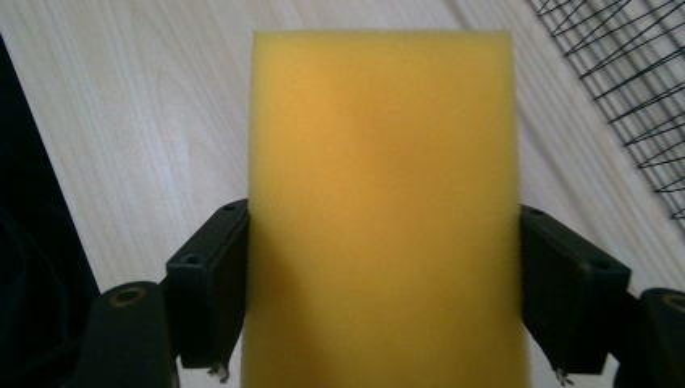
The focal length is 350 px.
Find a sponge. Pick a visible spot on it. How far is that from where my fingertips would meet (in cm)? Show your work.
Where the fingertips would meet: pixel (369, 214), depth ≈ 11.2 cm
Sponge: pixel (380, 210), depth ≈ 8.5 cm
Ahead = object depth - fingertip depth = 8.5 - 11.2 = -2.7 cm
Right of the fingertips ≈ 0.1 cm
Down from the fingertips ≈ -0.2 cm
Straight-line distance = √(ahead² + right² + down²) = √((-2.7)² + 0.1² + (-0.2)²) = 2.7 cm
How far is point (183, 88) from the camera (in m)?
0.183
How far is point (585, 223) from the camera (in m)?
0.167
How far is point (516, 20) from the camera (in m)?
0.184
